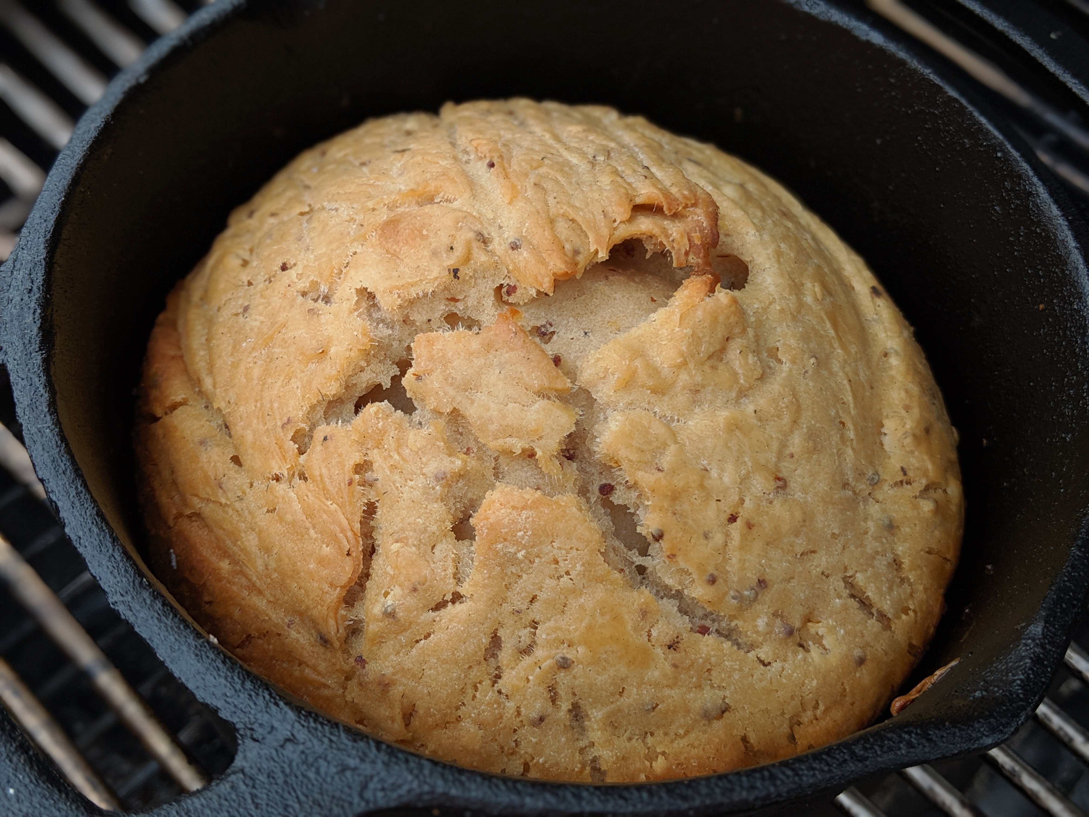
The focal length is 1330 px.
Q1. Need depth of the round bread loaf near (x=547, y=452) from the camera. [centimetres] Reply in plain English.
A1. Its depth is about 30 centimetres.

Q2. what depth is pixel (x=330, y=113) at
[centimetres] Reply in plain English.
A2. 40 centimetres from the camera.

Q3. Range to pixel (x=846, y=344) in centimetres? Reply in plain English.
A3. It's 33 centimetres away.

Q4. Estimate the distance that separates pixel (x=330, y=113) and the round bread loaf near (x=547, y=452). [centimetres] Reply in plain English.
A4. That's roughly 16 centimetres.

